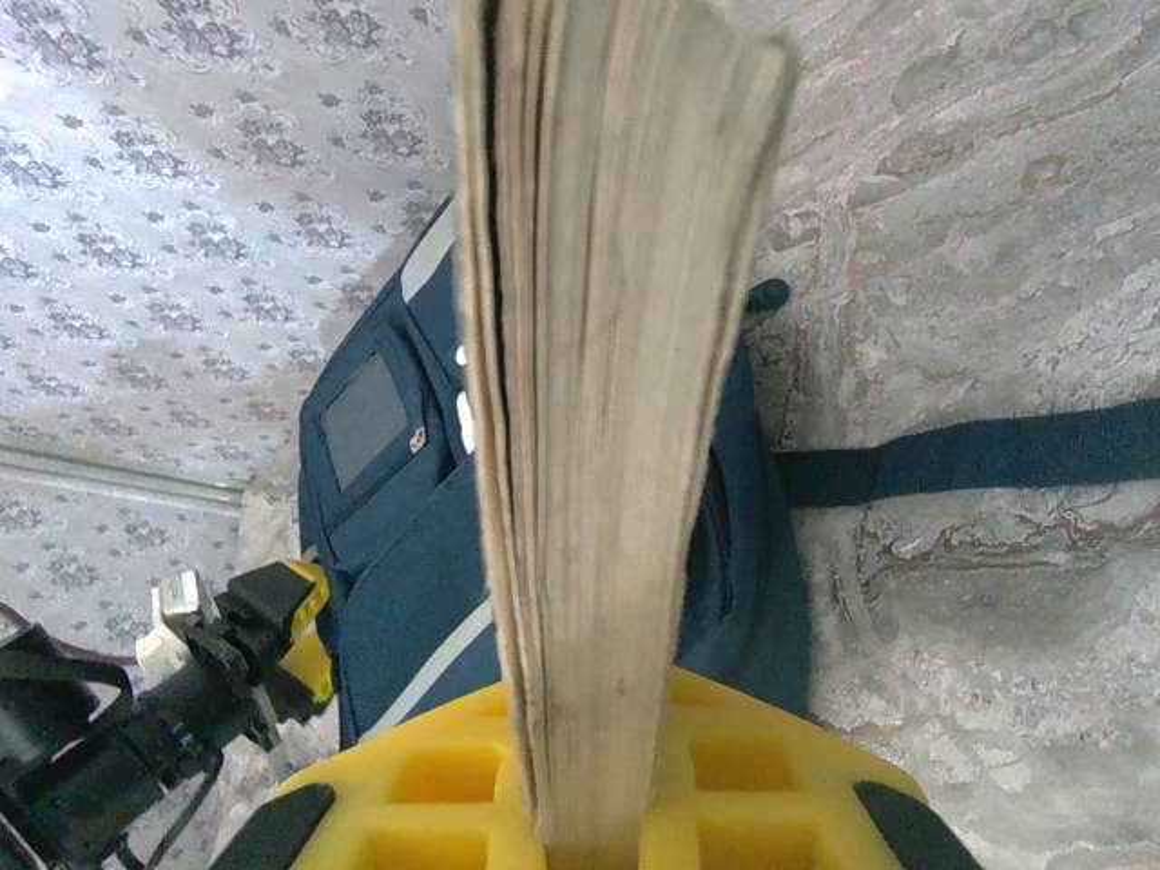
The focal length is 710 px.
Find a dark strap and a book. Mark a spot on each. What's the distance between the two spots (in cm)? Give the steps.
Dark strap: pixel (1084, 448), depth: about 22.6 cm
Book: pixel (622, 122), depth: about 4.9 cm
Offset across the image: about 16.1 cm
Depth offset = 22.6 - 4.9 = 17.7 cm
Distance = sqrt(offset across the image^2 + depth offset^2) = sqrt(16.1^2 + 17.7^2) = 23.9 cm
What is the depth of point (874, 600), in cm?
26.6
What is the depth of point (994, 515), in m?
0.242
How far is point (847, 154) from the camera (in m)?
0.325
